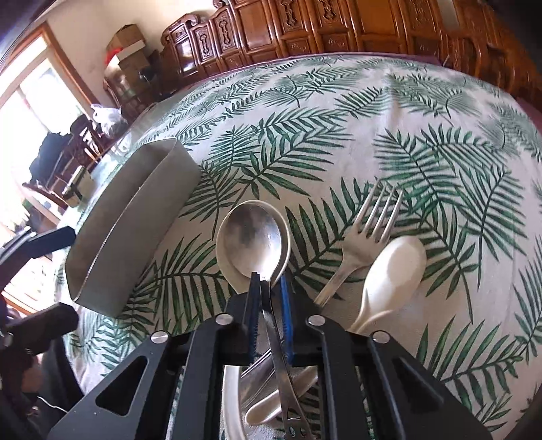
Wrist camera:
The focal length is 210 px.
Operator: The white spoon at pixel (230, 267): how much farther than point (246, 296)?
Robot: 41 mm
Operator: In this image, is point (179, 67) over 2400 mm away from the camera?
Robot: no
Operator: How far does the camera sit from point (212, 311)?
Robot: 136 mm
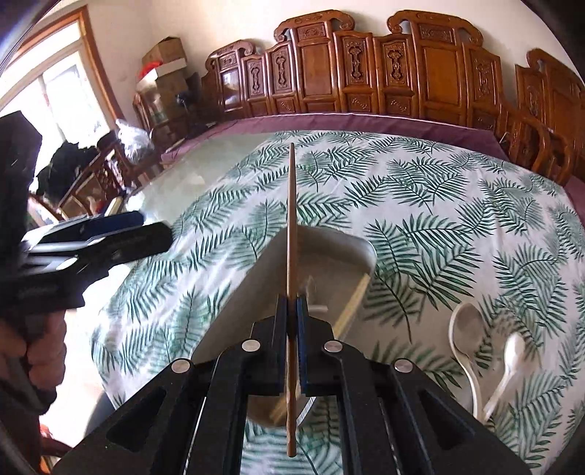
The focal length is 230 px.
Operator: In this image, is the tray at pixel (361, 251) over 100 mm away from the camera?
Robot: yes
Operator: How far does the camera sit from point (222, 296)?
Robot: 292 mm
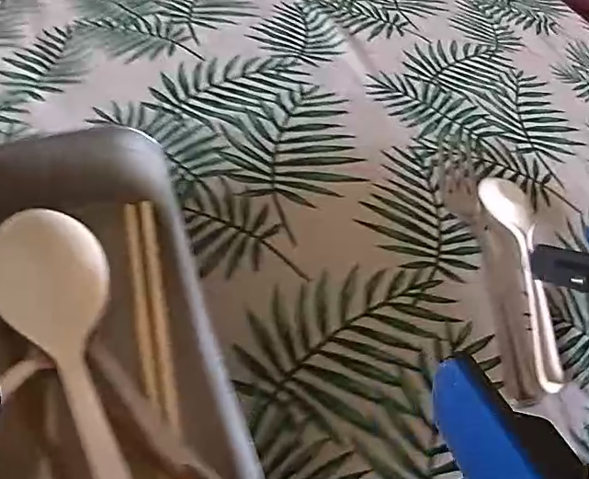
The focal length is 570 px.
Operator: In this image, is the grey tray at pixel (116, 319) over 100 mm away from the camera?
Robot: yes
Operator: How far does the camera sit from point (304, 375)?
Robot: 254 mm
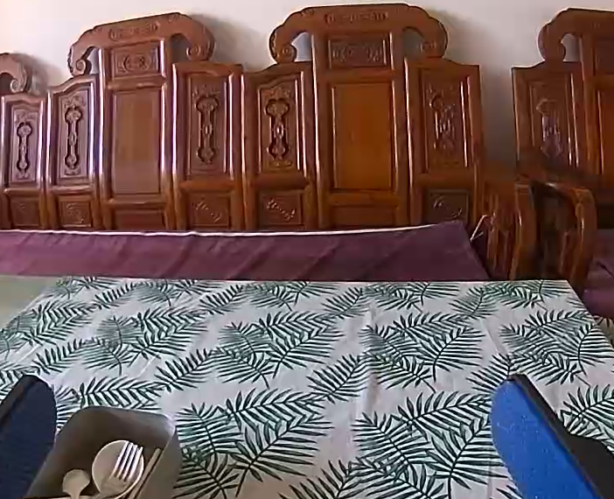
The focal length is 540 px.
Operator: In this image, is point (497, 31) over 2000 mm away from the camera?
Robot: no
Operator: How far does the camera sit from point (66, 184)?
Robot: 1681 mm
